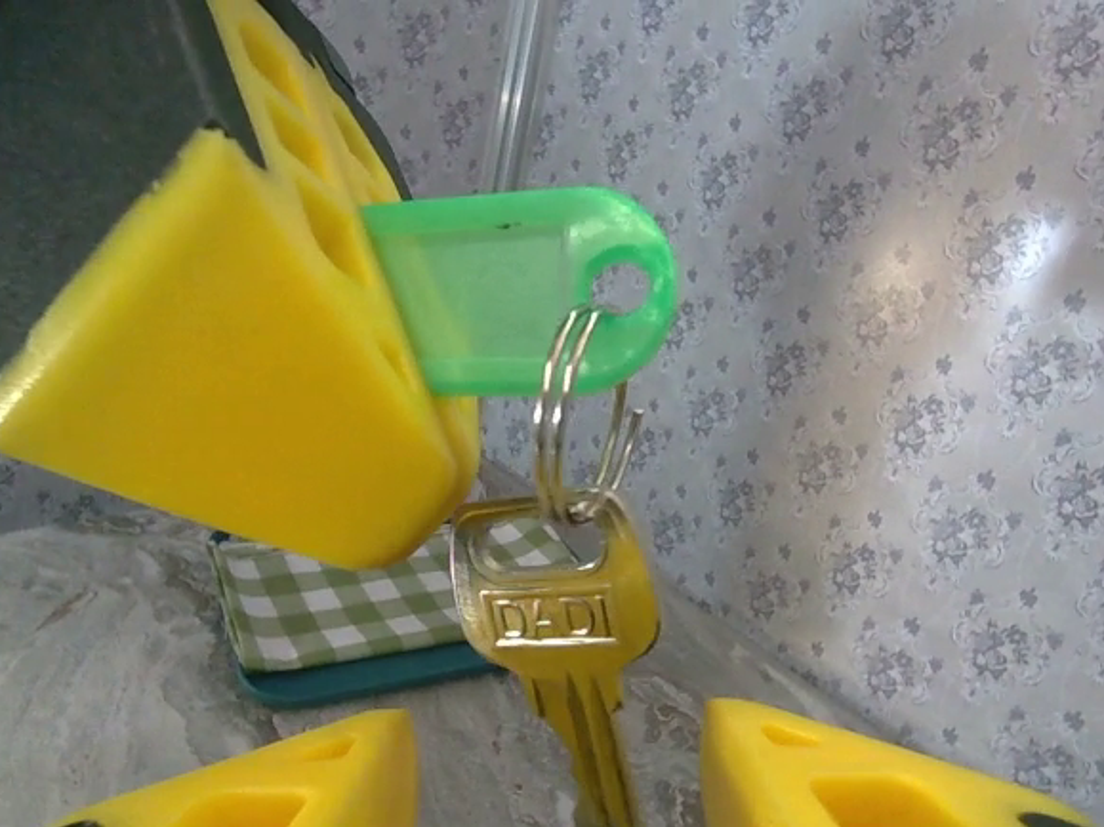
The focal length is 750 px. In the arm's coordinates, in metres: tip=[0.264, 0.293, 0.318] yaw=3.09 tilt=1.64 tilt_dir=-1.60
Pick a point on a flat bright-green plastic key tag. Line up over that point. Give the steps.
Flat bright-green plastic key tag: pixel (511, 286)
Where the gripper would land: (558, 739)
Error right in the image: about -0.016 m
Error up in the image: about 0.005 m
Image right, in the arm's axes = (cos(yaw), sin(yaw)) = (cos(3.09), sin(3.09)) = (-0.999, 0.052)
Image up, in the arm's axes = (-sin(yaw), cos(yaw)) = (-0.052, -0.999)
Move = error right * image right + error up * image up = -0.016 * (-0.999, 0.052) + 0.005 * (-0.052, -0.999) = (0.016, -0.006) m
New position = tip + move = (0.264, 0.293) + (0.016, -0.006) = (0.280, 0.287) m
Length of the move = sqrt(0.016^2 + (-0.006)^2) = 0.017 m
Lined up before the move (within 0.02 m)? 0.017 < 0.02, so yes
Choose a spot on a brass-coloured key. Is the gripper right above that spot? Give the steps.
Brass-coloured key: pixel (557, 618)
Where the gripper would land: (558, 739)
Error right in the image: about -0.004 m
Error up in the image: about 0.000 m
Image right, in the arm's axes = (cos(yaw), sin(yaw)) = (cos(3.09), sin(3.09)) = (-0.999, 0.052)
Image up, in the arm's axes = (-sin(yaw), cos(yaw)) = (-0.052, -0.999)
Move = error right * image right + error up * image up = -0.004 * (-0.999, 0.052) + 0.000 * (-0.052, -0.999) = (0.004, 0.000) m
New position = tip + move = (0.264, 0.293) + (0.004, 0.000) = (0.268, 0.293) m
Length of the move = sqrt(0.004^2 + 0.000^2) = 0.004 m
Lined up (within 0.02 m)? 0.004 < 0.02, so yes
